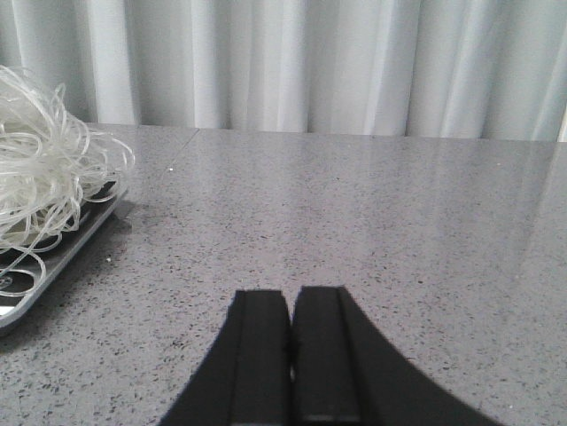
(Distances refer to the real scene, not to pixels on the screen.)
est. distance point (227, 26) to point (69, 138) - 397 mm
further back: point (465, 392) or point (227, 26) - point (227, 26)
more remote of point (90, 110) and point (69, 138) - point (90, 110)
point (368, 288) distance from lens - 295 mm
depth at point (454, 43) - 640 mm
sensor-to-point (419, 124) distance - 694 mm
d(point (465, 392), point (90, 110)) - 680 mm
